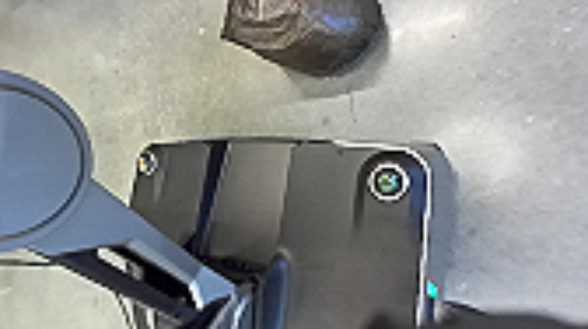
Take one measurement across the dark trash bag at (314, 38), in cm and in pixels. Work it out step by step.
Real size ~ 34.9 cm
Edge pixels: (222, 38), (376, 38)
Size in pixels = 376 - 222 = 154 px
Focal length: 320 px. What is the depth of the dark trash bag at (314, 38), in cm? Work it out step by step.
Distance = focal length * real size / size in pixels = 320 * 34.9 / 154 = 72.5 cm
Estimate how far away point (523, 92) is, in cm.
63.0
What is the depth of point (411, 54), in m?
0.73
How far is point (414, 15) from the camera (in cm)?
73.1
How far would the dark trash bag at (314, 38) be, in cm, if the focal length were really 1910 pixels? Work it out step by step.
Distance = focal length * real size / size in pixels = 1910 * 34.9 / 154 = 432.9 cm
